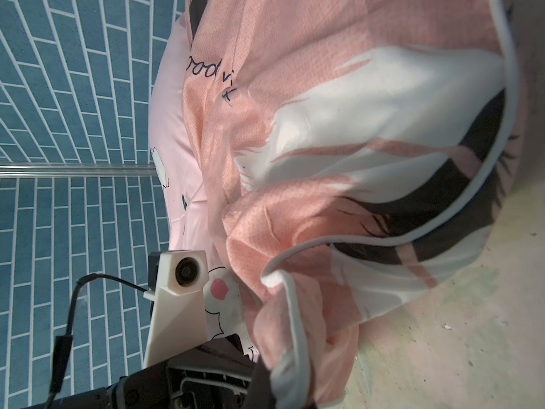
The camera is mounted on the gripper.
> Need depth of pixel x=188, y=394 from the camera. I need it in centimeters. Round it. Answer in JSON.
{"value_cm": 15}
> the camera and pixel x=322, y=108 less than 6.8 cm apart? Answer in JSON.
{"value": false}
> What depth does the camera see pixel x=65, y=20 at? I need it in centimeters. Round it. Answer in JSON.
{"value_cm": 43}
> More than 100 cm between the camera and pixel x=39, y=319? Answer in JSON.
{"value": false}
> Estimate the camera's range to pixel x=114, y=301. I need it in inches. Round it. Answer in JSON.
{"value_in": 28}
